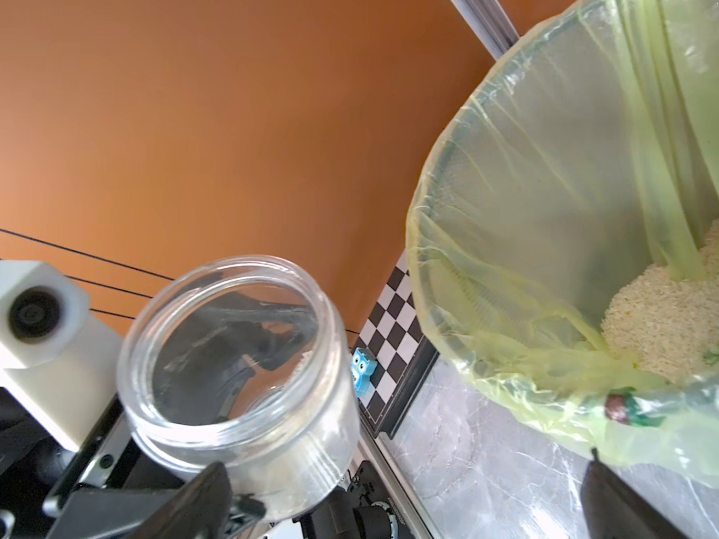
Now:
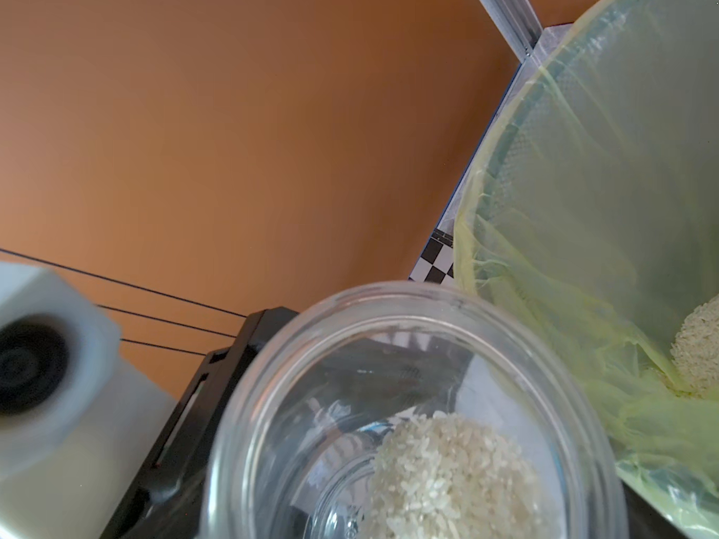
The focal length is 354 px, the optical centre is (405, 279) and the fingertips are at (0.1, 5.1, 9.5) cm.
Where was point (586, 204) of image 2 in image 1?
[516, 203]
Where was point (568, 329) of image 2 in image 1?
[498, 302]
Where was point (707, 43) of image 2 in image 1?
[592, 80]
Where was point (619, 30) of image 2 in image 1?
[527, 70]
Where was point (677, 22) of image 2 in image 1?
[569, 64]
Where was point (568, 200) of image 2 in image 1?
[499, 200]
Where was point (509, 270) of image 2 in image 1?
[444, 254]
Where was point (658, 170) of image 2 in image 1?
[573, 177]
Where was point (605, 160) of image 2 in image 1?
[529, 169]
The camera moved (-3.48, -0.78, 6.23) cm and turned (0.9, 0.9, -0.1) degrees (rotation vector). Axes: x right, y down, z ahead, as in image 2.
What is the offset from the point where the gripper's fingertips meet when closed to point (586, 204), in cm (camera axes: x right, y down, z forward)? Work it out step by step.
Same point in image 1: (516, 203)
Lens distortion: small
Without the rotation = (516, 203) rotated by (-0.9, -0.9, 0.1) degrees = (510, 209)
Disparity in x = 510 - 586 = -76 px
Pixels from centre = 510 - 405 = 105 px
Depth = (focal length × move right - pixels from centre × move ahead) / disparity = (354 × (-3.48) - 105 × 6.23) / (-76) = (-1231.92 - 654.15) / (-76) = -1886.07 / (-76) = 24.8 cm
Right of the camera ≈ 12.8 cm
Down from the camera ≈ -4.9 cm
From the fingertips = (right, down, depth) - fingertips = (12.8, -4.9, 24.8) - (0.1, 5.1, 9.5) = (12.7, -10.0, 15.3) cm
Between the fingers? no
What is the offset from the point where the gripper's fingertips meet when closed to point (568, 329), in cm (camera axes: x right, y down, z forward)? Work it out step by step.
Same point in image 1: (498, 302)
Lens distortion: small
Without the rotation = (498, 302) rotated by (-0.9, -0.9, 0.1) degrees = (492, 308)
Disparity in x = 492 - 568 = -76 px
Pixels from centre = 492 - 405 = 87 px
Depth = (focal length × move right - pixels from centre × move ahead) / disparity = (354 × (-3.48) - 87 × 6.23) / (-76) = (-1231.92 - 542.01) / (-76) = -1773.93 / (-76) = 23.3 cm
Right of the camera ≈ 10.8 cm
Down from the camera ≈ 3.1 cm
From the fingertips = (right, down, depth) - fingertips = (10.8, 3.1, 23.3) - (0.1, 5.1, 9.5) = (10.7, -2.0, 13.8) cm
Between the fingers? no
